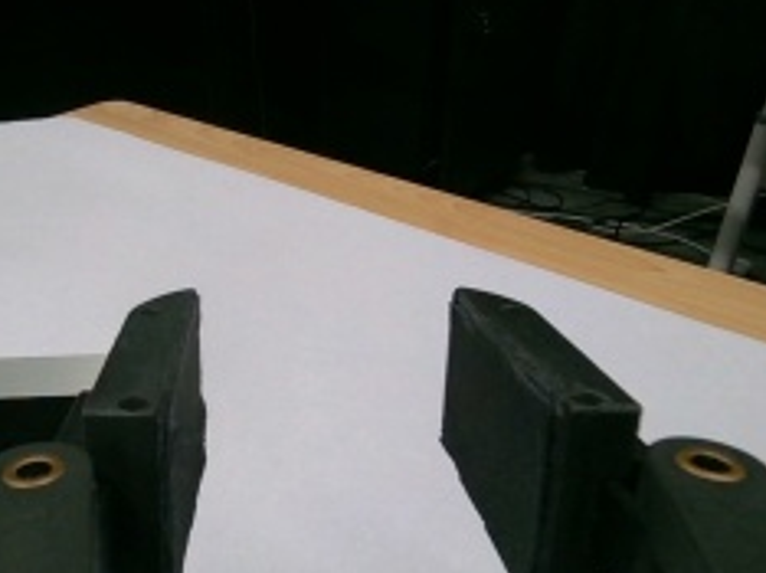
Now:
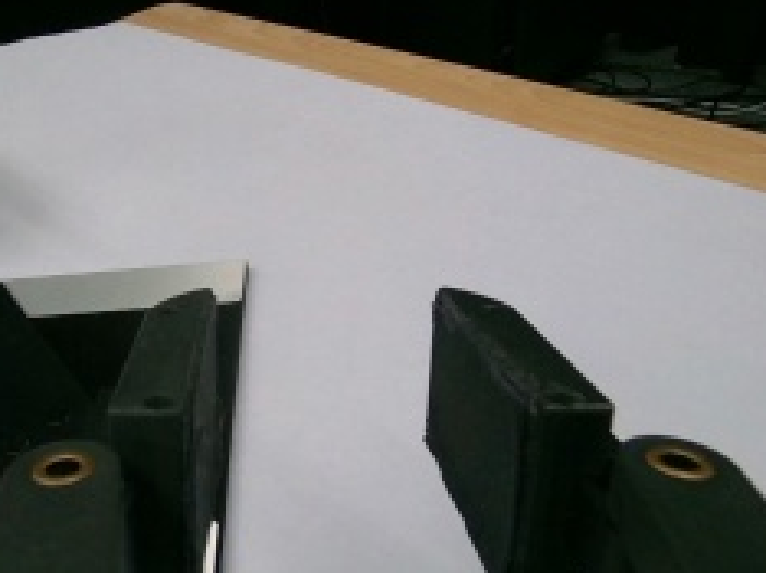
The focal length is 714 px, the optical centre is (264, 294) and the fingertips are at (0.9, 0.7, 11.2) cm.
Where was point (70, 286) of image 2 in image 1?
[0, 370]
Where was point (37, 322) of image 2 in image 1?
out of view
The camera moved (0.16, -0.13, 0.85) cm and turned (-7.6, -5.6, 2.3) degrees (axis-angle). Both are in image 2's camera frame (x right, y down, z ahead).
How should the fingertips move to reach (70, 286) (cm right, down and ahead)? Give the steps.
Same point in image 1: (0, 370)
Lens distortion: small
With the camera's turn undone = (0, 370) rotated by (7.6, 5.6, -2.3) degrees = (79, 283)
Shift in x = 79 − 70 = 9 px, too small to triangulate
Depth by eye ≈ 31.6 cm
Right of the camera = (x − centre x) × depth ÷ focal length = (70 − 264) × 31.6 ÷ 714 = -8.6 cm
Down from the camera = (y − centre y) × depth ÷ focal length = (286 − 294) × 31.6 ÷ 714 = -0.4 cm
Offset = (right, down, depth) − fingertips = (-8.6, -0.4, 31.6) − (0.9, 0.7, 11.2) = (-9.5, -1.1, 20.4) cm
Is that point where the fingertips would close? no
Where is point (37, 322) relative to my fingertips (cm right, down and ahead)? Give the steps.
Same point in image 1: out of view, so can't triangulate
Depth by eye ≈ 29.6 cm
Right of the camera = (x − centre x) × depth ÷ focal length = (37 − 264) × 29.6 ÷ 714 = -9.4 cm
Down from the camera = (y − centre y) × depth ÷ focal length = (322 − 294) × 29.6 ÷ 714 = 1.2 cm
Offset = (right, down, depth) − fingertips = (-9.4, 1.2, 29.6) − (0.9, 0.7, 11.2) = (-10.3, 0.5, 18.4) cm
Is that point where the fingertips would close? no
